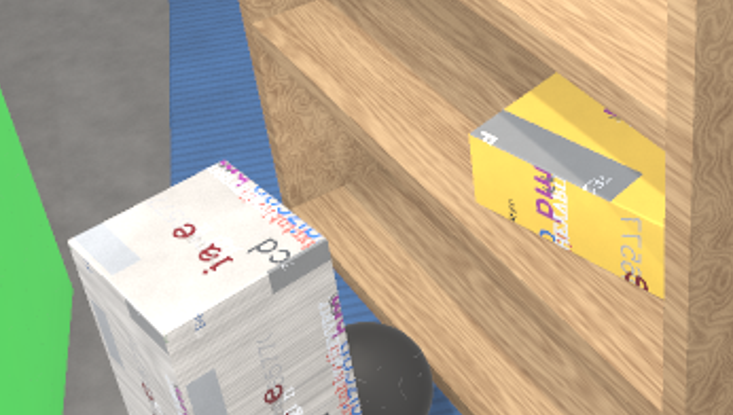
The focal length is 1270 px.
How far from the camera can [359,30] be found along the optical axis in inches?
27.49

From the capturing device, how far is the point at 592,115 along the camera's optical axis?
544 millimetres

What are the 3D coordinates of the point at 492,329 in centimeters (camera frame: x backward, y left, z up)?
(-69.6, -6.9, -6.6)

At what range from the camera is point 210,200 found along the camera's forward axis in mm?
499

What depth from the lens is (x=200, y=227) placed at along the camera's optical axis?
0.49 meters

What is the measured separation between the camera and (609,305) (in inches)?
20.03

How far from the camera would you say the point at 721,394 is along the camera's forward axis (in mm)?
452

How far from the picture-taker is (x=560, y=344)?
2.231ft

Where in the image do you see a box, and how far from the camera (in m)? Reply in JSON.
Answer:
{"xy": [236, 390], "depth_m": 0.480}

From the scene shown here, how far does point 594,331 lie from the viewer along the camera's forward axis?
0.50 m
